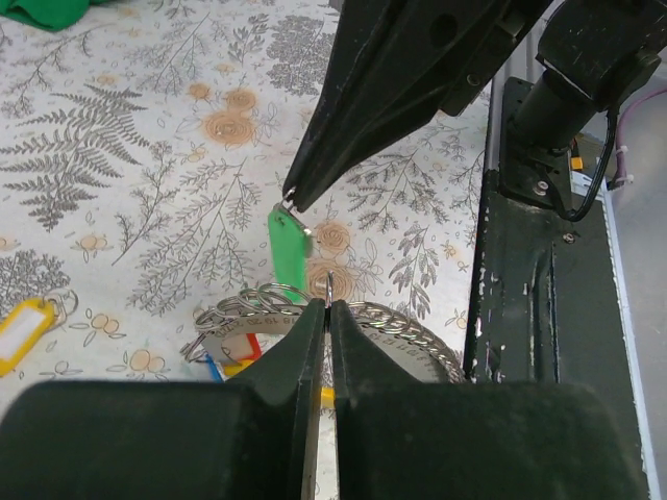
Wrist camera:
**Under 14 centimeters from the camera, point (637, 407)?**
No

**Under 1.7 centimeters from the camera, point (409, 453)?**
No

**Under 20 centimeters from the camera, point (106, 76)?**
No

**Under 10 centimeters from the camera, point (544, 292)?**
No

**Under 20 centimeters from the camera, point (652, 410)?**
No

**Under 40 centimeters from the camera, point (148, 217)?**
Yes

